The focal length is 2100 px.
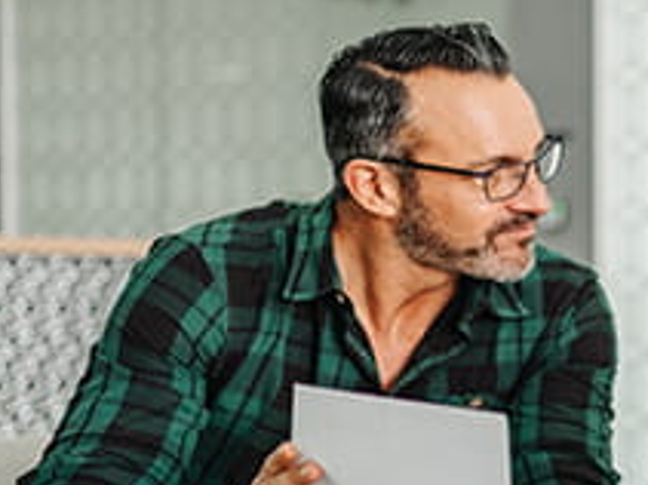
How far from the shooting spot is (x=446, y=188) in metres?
1.86

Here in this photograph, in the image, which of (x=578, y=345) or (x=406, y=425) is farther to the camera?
(x=578, y=345)

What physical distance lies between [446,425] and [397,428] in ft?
0.19

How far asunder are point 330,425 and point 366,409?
2.4 inches

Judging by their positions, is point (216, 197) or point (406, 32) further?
point (216, 197)

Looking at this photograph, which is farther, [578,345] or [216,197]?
[216,197]

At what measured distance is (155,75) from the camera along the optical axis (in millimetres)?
6838

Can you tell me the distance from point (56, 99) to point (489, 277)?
205 inches

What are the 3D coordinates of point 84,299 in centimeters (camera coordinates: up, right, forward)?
(-12, -49, 441)

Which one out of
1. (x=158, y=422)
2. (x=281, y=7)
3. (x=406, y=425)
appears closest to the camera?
(x=406, y=425)

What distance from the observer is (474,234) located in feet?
6.09

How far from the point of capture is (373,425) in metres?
1.44

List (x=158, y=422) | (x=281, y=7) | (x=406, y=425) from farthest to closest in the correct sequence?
(x=281, y=7) → (x=158, y=422) → (x=406, y=425)

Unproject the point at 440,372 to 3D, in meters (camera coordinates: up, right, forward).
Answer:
(-0.12, 0.11, 1.91)

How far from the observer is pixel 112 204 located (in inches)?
274

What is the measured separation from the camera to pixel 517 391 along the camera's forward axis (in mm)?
1935

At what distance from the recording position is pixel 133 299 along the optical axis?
190 cm

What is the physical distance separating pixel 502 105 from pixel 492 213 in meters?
0.10

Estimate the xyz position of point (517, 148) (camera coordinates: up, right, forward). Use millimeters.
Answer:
(84, 174, 1880)

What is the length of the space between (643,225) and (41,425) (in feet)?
6.92

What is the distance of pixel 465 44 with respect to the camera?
1.90 meters

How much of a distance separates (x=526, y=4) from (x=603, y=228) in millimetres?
658

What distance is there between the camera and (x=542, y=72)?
19.1 ft
